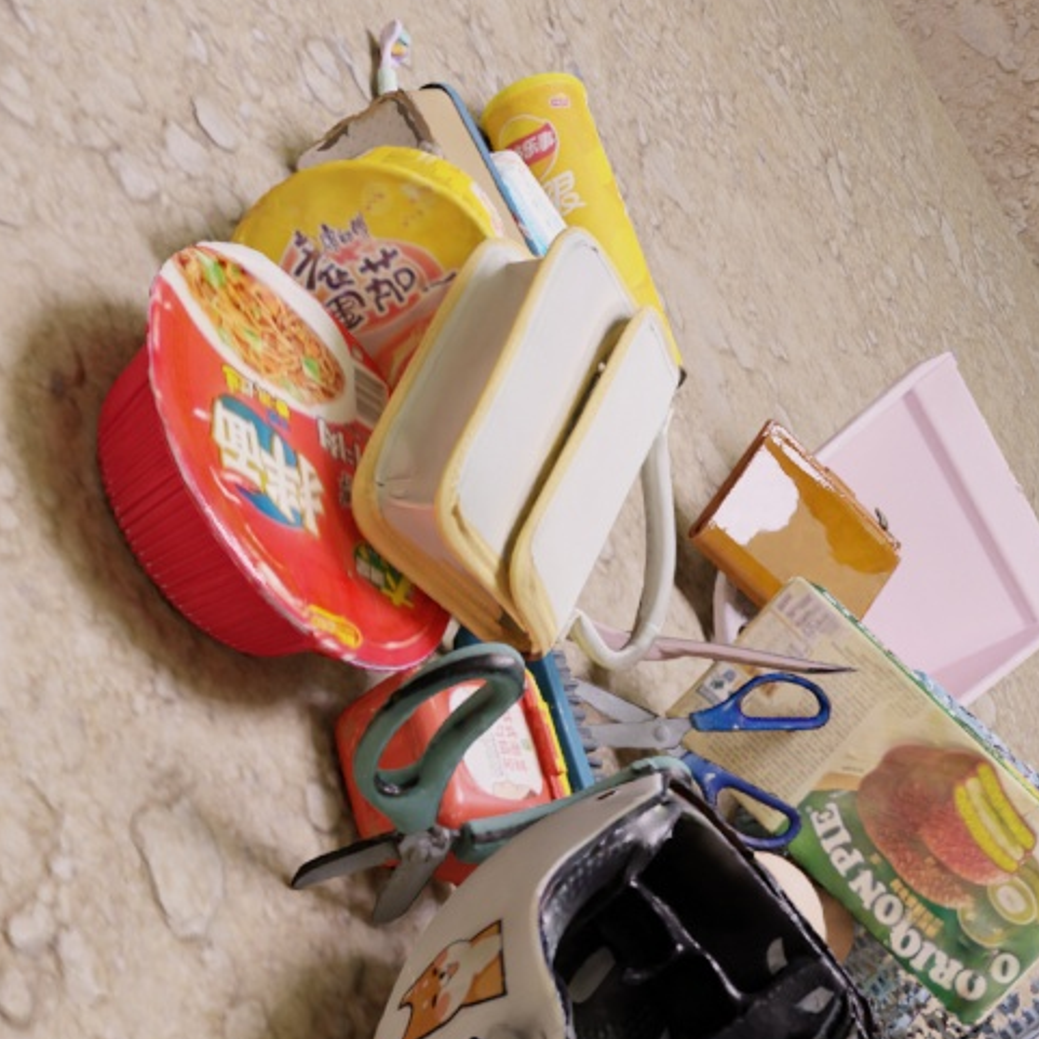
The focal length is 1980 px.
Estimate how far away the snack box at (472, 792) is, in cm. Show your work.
Edges: (338, 779), (567, 779)
Real span across the line of sight ≈ 10.0 cm
Span in pixels = 567 - 338 = 229 px
Distance from the camera = focal length × real span / span in pixels = 1980 × 10.0 / 229 = 86.5 cm
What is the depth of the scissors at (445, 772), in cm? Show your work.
Edges: (292, 885), (734, 777)
Real span across the line of sight ≈ 18.3 cm
Span in pixels = √((734 - 292)² + (885 - 777)²) = 455 px
Distance from the camera = focal length × real span / span in pixels = 1980 × 18.3 / 455 = 79.6 cm
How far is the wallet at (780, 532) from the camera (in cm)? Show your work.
Edges: (725, 479), (872, 607)
Real span across the line of sight ≈ 12.7 cm
Span in pixels = √((872 - 725)² + (607 - 479)²) = 195 px
Distance from the camera = focal length × real span / span in pixels = 1980 × 12.7 / 195 = 129.0 cm
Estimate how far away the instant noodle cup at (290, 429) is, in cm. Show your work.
Edges: (200, 241), (317, 654)
Real span across the line of sight ≈ 18.0 cm
Span in pixels = √((317 - 200)² + (654 - 241)²) = 429 px
Distance from the camera = focal length × real span / span in pixels = 1980 × 18.0 / 429 = 83.1 cm
